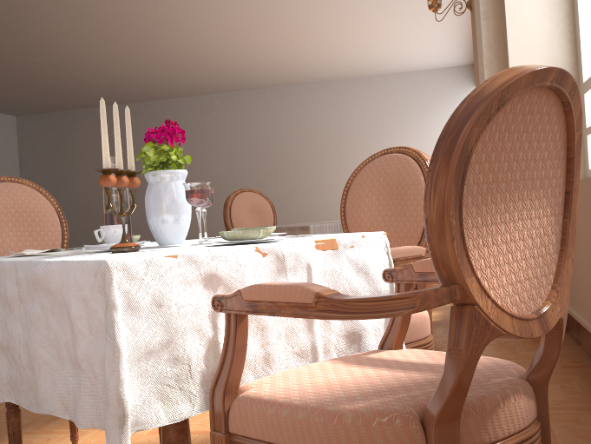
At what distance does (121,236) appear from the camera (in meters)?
1.62

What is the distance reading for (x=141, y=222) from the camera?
20.2m

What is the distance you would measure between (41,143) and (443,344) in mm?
18581

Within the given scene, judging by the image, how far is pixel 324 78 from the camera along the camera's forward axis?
18839 millimetres

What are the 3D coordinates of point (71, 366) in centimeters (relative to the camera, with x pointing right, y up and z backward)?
(-42, -27, -143)

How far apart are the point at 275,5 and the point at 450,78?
7.78 meters

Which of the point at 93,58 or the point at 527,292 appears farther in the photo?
the point at 93,58

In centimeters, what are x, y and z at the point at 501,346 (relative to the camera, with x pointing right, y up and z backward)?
(103, -63, -396)

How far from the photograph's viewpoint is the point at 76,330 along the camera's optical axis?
1.38 metres

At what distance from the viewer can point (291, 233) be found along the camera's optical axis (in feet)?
12.9

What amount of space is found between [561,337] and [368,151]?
58.7 feet

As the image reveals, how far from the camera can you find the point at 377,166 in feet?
8.28

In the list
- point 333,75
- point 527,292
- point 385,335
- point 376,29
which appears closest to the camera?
point 527,292

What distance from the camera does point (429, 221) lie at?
1.10 m

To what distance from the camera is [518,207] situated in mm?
1220

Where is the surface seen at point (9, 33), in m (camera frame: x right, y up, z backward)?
(-4.65, 3.06, -12.24)

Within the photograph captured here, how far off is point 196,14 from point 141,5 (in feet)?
3.43

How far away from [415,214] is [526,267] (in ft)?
3.79

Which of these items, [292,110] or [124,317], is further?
[292,110]

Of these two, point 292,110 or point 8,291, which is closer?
point 8,291

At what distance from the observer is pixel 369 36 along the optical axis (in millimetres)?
14625

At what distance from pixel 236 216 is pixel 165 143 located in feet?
10.5

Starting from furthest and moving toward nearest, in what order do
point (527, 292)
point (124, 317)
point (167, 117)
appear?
point (167, 117) → point (124, 317) → point (527, 292)
